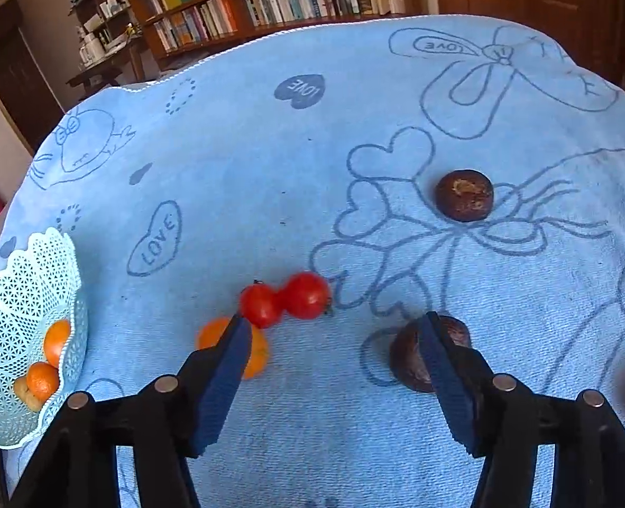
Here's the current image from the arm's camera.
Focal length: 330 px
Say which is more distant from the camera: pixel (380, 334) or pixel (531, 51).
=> Pixel (531, 51).
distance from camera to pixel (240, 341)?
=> Approx. 107 mm.
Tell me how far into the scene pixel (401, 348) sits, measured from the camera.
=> Approx. 148 mm.
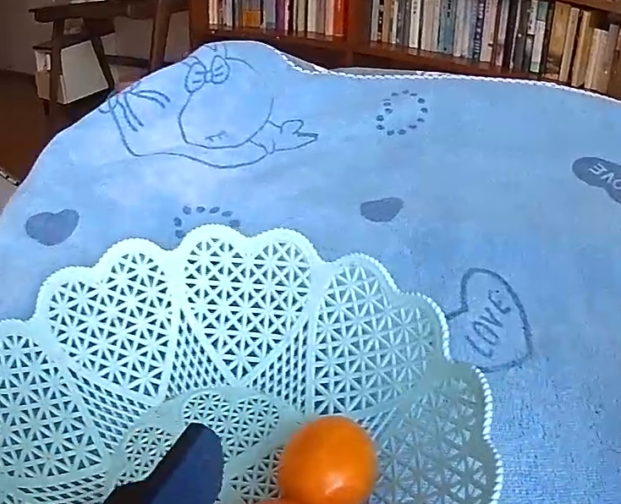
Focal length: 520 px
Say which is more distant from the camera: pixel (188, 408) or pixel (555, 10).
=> Pixel (555, 10).
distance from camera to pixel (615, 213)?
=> Approx. 358 mm.
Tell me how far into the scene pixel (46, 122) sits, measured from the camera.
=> Approx. 2853 mm.
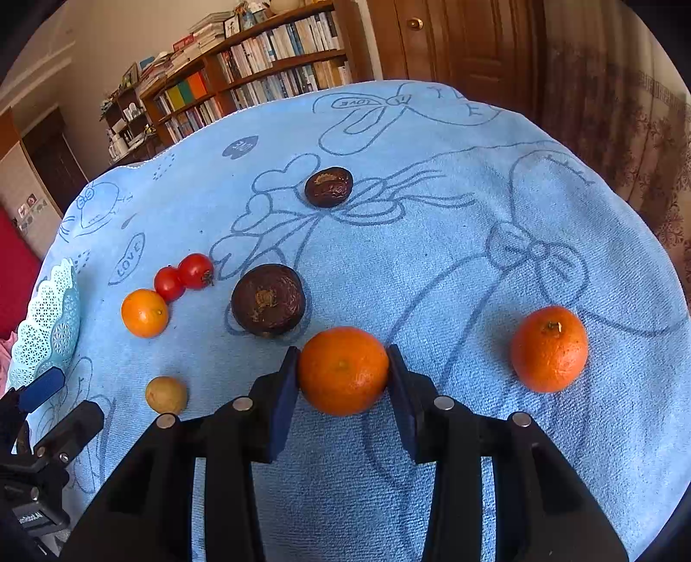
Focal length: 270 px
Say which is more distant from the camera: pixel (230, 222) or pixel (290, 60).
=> Pixel (290, 60).
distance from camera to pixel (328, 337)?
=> Approx. 107 mm.
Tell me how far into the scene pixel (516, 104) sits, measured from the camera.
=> Approx. 834 mm.
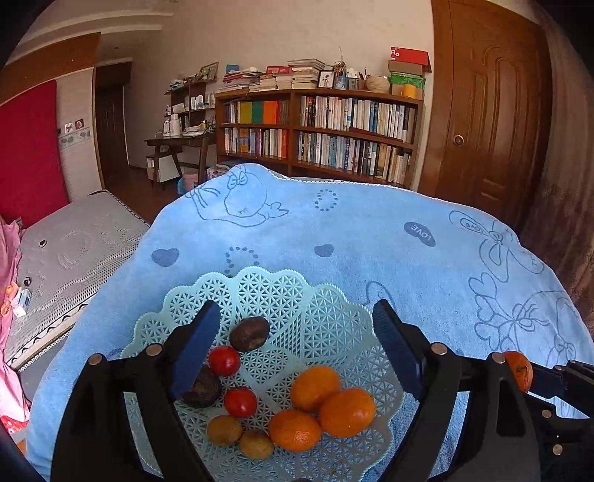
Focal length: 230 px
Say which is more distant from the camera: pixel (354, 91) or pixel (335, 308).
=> Pixel (354, 91).
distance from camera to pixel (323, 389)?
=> Approx. 146 mm.
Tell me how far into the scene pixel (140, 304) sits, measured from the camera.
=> Approx. 184 mm.
